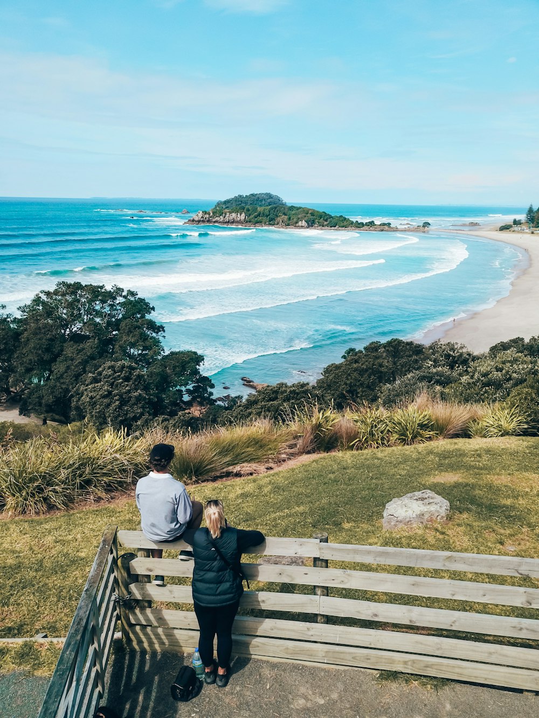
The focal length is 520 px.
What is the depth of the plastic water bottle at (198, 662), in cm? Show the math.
Opposite edges: (193, 653), (203, 680)
True span: about 25.1 cm
Span in pixels = sqrt((203 - 193)^2 + (680 - 653)^2) = 29 px
Depth = focal length * true span / span in pixels = 520 * 25.1 / 29 = 450.1 cm
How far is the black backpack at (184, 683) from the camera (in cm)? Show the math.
Opposite edges: (186, 665), (186, 702)
True span: about 30.5 cm
Span in pixels = 702 - 665 = 37 px
Depth = focal length * true span / span in pixels = 520 * 30.5 / 37 = 428.6 cm
